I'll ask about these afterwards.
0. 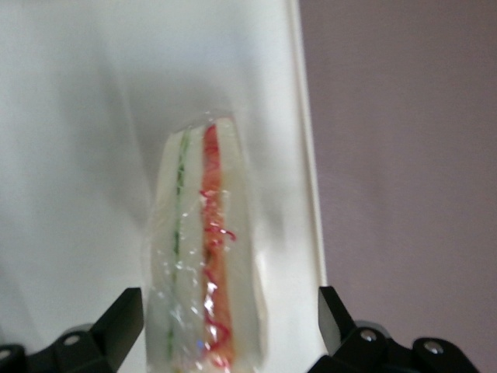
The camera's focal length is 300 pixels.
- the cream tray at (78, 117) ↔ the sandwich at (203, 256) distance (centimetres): 14
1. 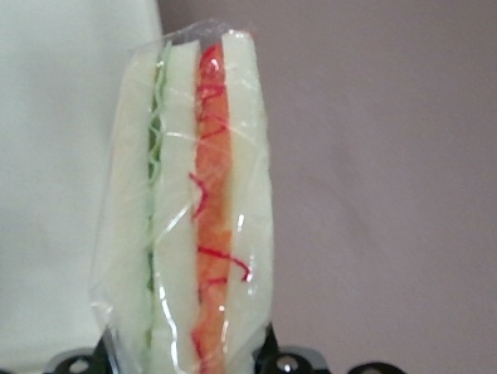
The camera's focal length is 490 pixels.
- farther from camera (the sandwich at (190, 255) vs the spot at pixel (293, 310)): spot at pixel (293, 310)
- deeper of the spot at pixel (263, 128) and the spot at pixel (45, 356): spot at pixel (45, 356)
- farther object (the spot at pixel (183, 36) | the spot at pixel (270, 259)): spot at pixel (183, 36)
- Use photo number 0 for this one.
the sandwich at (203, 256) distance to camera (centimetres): 14
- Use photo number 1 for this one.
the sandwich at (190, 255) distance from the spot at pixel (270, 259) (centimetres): 2
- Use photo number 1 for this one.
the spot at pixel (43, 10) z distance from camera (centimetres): 32
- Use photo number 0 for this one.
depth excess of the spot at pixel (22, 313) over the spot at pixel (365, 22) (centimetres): 3
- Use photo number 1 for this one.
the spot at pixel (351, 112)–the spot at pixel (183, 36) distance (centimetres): 13
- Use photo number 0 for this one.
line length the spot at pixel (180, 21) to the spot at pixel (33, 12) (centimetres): 9
